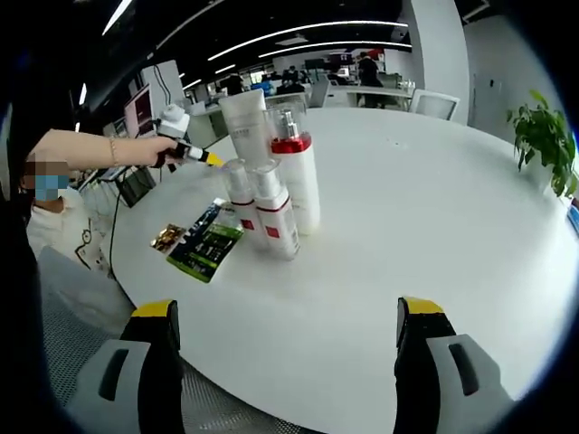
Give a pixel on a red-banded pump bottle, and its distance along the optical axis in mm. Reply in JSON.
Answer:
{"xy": [297, 176], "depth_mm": 197}

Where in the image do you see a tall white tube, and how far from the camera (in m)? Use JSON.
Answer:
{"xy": [244, 116], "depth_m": 0.185}

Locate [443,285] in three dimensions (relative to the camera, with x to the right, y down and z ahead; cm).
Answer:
(17.9, 7.7, 15.3)

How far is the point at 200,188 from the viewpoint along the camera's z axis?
1.441ft

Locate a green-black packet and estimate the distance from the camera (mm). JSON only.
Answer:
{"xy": [206, 250], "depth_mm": 267}

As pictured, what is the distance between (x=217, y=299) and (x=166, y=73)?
5.131 meters

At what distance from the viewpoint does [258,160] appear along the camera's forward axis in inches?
8.44

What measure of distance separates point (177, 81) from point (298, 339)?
17.066ft

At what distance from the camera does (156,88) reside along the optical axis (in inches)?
94.79

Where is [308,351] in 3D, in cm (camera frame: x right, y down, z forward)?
(2.1, 12.3, 14.5)

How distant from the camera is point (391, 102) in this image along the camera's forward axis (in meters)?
2.352

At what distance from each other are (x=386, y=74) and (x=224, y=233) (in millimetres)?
3961

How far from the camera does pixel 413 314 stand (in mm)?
73

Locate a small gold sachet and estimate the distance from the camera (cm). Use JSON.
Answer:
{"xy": [166, 237], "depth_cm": 31.6}

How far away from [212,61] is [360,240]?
6223 mm

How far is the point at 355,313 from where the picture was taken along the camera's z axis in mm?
165

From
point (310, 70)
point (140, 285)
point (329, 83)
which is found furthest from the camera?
point (310, 70)

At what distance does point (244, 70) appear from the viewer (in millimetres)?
4324

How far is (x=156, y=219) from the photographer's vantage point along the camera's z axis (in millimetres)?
377

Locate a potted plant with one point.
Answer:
(545, 136)

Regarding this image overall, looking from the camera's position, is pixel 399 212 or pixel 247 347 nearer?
pixel 247 347

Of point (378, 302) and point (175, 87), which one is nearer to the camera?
point (378, 302)
